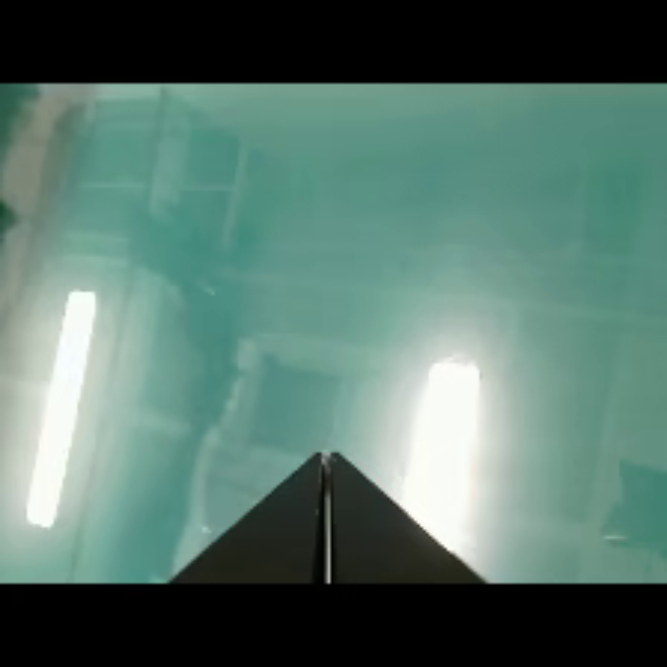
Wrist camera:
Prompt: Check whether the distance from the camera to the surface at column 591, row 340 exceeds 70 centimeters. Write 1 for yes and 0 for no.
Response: 0

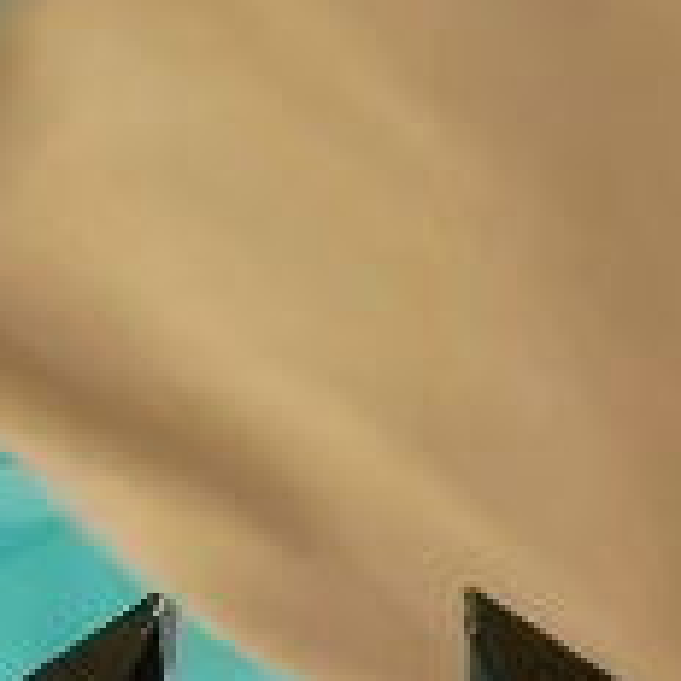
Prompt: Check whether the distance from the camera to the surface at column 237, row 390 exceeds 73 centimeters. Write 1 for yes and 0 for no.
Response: 0

